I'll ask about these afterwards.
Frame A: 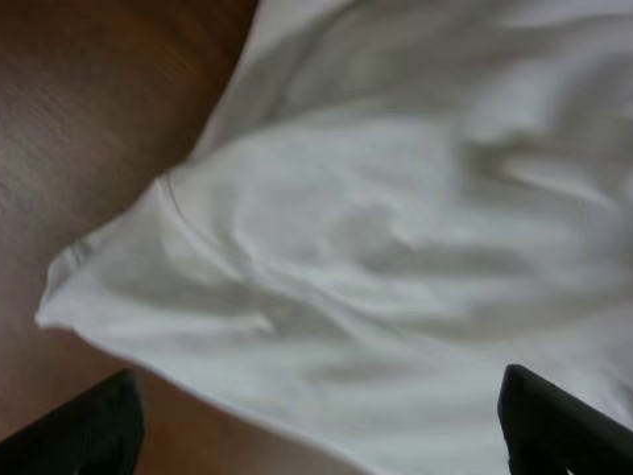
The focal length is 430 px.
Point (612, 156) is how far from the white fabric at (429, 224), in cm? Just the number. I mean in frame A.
7.7
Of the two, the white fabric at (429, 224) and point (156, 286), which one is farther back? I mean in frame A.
point (156, 286)
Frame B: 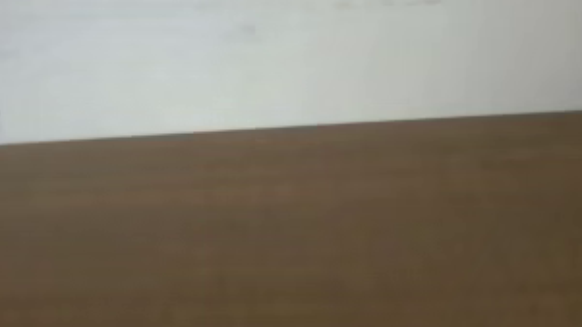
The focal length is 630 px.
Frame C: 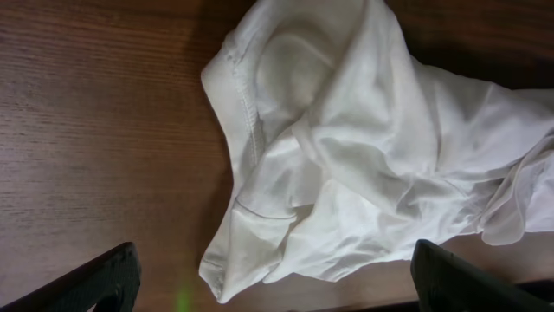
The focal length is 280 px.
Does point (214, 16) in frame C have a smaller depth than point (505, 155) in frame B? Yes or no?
yes
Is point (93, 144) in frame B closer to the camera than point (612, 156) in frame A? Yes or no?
no
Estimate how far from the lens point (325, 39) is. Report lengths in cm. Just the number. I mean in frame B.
60.2
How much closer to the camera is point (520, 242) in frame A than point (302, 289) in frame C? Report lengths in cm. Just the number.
10.8
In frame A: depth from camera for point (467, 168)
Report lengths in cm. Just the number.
17.7
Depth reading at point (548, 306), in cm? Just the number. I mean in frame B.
35.8
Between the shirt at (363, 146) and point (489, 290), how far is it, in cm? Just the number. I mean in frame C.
9.5
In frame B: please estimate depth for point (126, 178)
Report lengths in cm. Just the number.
56.2
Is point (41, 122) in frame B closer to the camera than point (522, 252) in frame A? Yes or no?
no
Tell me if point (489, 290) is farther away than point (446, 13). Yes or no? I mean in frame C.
no
